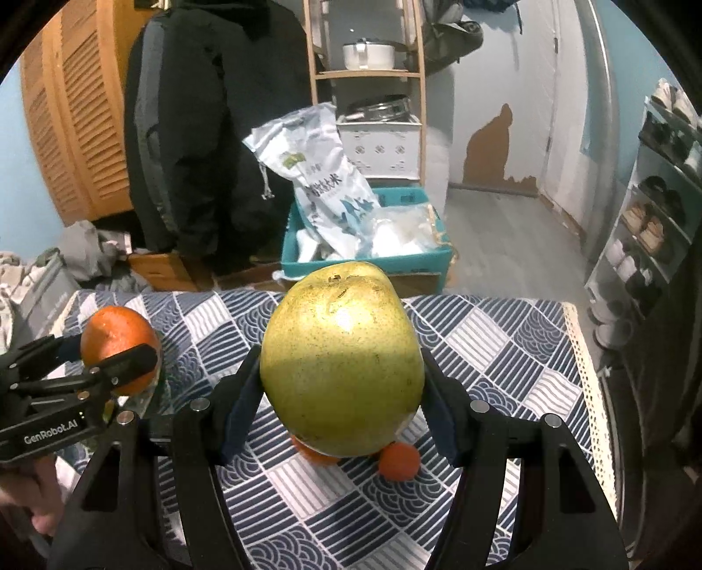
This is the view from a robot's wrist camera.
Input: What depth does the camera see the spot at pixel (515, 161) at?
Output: 50.4 in
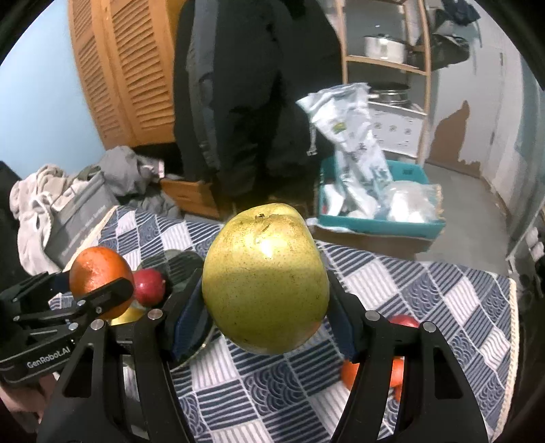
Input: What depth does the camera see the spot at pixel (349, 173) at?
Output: 19.5 in
